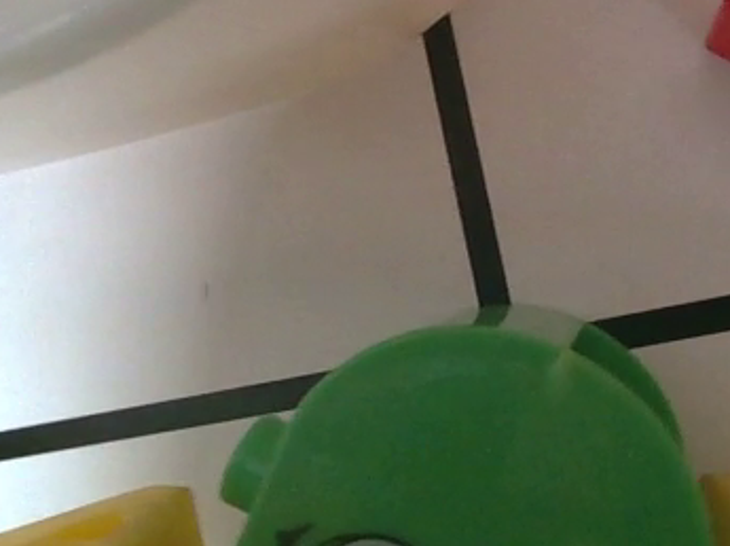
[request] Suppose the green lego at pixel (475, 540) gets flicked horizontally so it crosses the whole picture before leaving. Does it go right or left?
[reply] left
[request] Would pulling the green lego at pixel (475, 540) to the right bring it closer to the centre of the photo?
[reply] no
